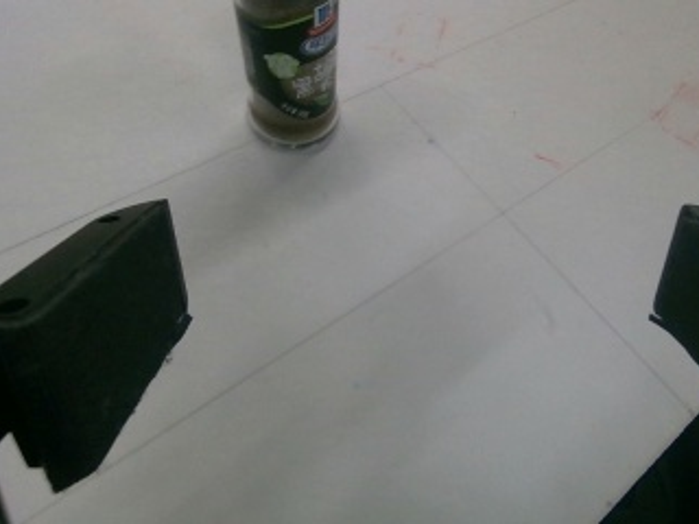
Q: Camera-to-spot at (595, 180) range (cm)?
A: About 21.6 centimetres
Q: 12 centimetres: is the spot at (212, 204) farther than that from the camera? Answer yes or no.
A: Yes
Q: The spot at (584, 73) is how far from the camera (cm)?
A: About 25.2 centimetres
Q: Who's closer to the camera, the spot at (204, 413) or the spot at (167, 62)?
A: The spot at (204, 413)
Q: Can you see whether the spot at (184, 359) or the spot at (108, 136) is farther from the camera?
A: The spot at (108, 136)
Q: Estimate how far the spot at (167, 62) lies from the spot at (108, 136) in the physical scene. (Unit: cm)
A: About 5.2 centimetres
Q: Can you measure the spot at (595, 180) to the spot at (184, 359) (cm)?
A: About 19.4 centimetres
